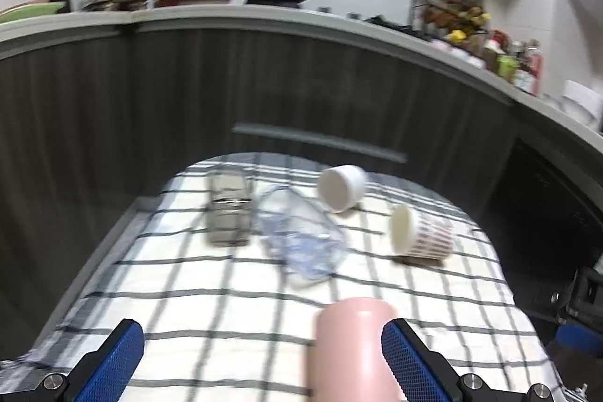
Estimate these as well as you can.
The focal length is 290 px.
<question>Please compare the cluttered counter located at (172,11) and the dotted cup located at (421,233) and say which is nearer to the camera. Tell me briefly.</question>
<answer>That's the dotted cup.</answer>
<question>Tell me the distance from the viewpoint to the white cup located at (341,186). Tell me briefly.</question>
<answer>Looks like 40.7 centimetres.</answer>
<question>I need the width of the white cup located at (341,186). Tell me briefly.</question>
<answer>Just about 8.0 centimetres.</answer>
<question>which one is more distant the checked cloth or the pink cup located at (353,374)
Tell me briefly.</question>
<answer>The checked cloth is the farther one.</answer>
